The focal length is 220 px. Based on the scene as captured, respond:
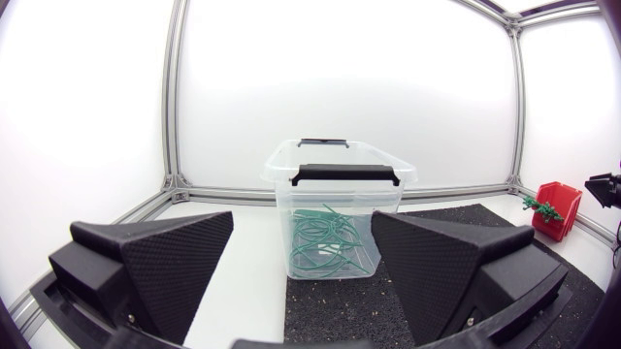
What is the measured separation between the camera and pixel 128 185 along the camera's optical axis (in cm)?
40.4

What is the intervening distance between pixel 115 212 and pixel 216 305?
0.330 m

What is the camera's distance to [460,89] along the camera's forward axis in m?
0.592

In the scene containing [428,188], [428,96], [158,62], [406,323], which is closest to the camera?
[406,323]

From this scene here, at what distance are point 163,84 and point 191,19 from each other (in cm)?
23.2

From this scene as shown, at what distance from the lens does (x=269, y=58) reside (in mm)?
570

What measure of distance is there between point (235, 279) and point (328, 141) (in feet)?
1.148

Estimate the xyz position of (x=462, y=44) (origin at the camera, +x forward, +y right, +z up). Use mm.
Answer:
(559, 583, 414)

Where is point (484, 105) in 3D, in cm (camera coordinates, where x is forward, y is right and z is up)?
(60.1, 69.3, 20.1)

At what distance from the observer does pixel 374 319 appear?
209 millimetres

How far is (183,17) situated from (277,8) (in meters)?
0.301

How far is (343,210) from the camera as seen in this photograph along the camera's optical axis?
0.840 ft

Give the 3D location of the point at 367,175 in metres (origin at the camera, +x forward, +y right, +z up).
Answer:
(0.229, 0.071, -0.019)

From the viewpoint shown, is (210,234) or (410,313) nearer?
(410,313)

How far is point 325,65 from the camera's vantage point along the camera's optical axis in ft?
1.894

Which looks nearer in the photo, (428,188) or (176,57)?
(176,57)

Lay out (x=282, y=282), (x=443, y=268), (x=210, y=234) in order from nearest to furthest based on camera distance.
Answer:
(x=443, y=268) < (x=210, y=234) < (x=282, y=282)

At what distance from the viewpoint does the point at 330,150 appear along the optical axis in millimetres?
507

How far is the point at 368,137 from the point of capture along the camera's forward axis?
0.618 m

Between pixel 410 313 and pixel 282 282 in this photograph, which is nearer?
pixel 410 313

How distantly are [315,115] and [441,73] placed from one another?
45.2cm

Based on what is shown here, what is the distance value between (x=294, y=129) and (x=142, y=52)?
47.7 centimetres

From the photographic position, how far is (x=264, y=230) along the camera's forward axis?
0.465 m
